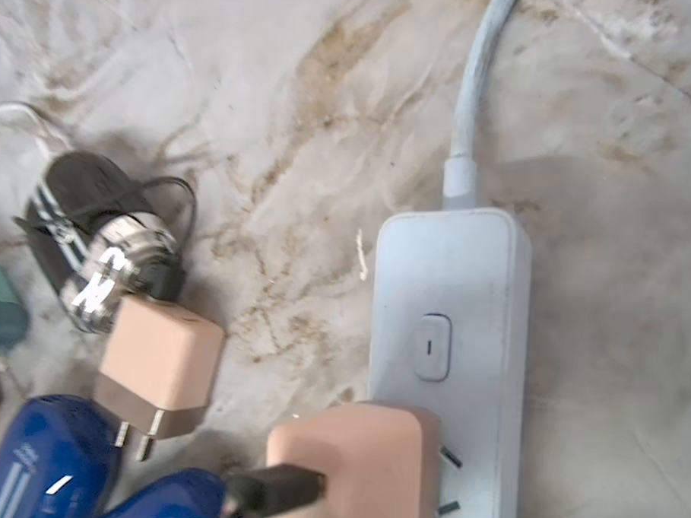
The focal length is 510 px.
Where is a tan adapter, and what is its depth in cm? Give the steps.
Pixel: (165, 347)
Edge pixels: (101, 365), (209, 397)
Size in pixels = sqrt((209 - 101)^2 + (397 - 365)^2) = 113 px
Physical size: about 4.5 cm
Depth = focal length * physical size / size in pixels = 510 * 4.5 / 113 = 20.3 cm
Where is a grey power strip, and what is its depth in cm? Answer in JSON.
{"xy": [454, 261], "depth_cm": 14.6}
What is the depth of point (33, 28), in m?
0.273
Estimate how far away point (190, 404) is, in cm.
20.6
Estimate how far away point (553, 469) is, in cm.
16.3
